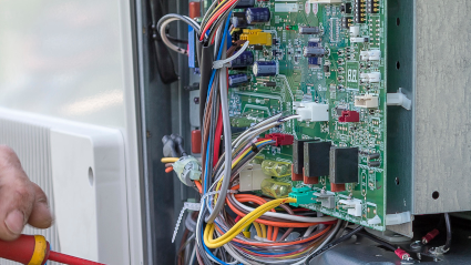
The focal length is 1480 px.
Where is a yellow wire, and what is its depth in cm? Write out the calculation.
Position in the image: (239, 224)
Edges: (205, 243), (294, 199)
Apparent size = √((294 − 205)² + (243 − 199)²) = 99 px
Physical size ≈ 8.8 cm
Distance = focal length × physical size / apparent size = 1480 × 8.8 / 99 = 131.6 cm
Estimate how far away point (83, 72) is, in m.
1.54
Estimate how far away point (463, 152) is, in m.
1.21
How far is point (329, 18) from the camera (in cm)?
125.5
